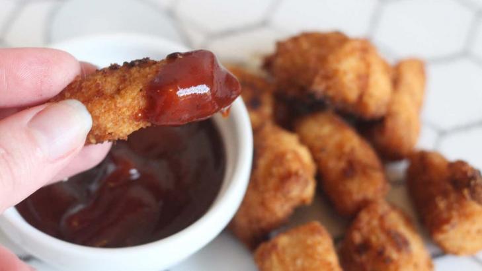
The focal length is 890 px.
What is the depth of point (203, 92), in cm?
22.0
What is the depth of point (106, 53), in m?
0.28
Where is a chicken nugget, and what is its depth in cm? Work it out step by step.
Position in the image: (153, 94)
Edges: (51, 100), (236, 80)
Apparent size = sqrt((236 - 51)^2 + (100 - 80)^2) = 186 px
True size ≈ 4.7 cm
Depth = focal length * true size / apparent size = 890 * 4.7 / 186 = 22.5 cm
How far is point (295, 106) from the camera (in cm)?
29.6
